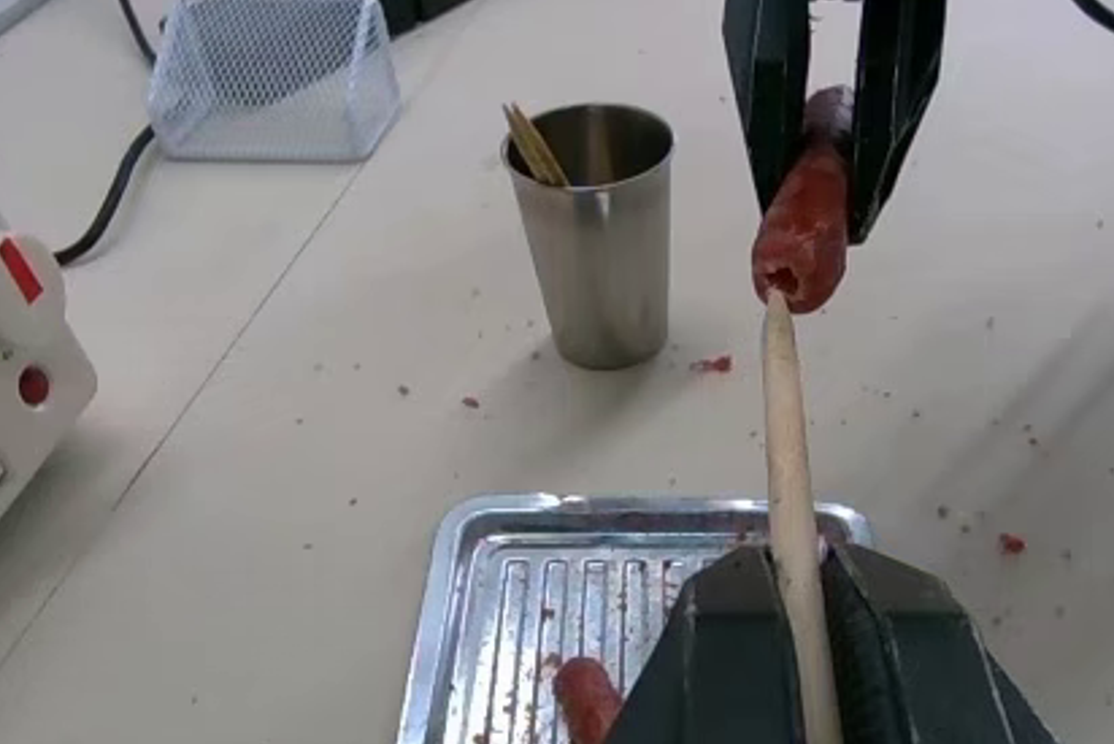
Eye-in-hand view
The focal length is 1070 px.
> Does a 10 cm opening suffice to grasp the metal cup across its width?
Yes
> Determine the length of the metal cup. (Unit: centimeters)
9.4 cm
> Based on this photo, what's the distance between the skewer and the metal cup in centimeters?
27.0 cm
